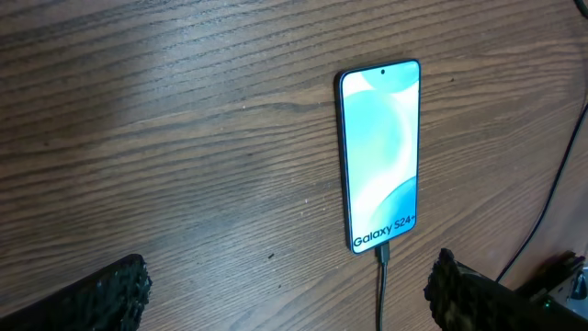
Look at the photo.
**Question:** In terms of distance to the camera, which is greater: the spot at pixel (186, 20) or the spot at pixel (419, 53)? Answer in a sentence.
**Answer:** Between the spot at pixel (186, 20) and the spot at pixel (419, 53), the greater distance from the camera belongs to the spot at pixel (419, 53).

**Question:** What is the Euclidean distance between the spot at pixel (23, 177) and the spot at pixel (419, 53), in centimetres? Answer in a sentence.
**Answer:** The straight-line distance between the spot at pixel (23, 177) and the spot at pixel (419, 53) is 27.0 cm.

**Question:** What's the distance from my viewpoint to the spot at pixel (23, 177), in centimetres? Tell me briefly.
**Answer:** The depth of the spot at pixel (23, 177) is 14.9 cm.

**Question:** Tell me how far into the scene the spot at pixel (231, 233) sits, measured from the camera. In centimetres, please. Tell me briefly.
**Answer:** The spot at pixel (231, 233) sits 21.2 cm from the camera.

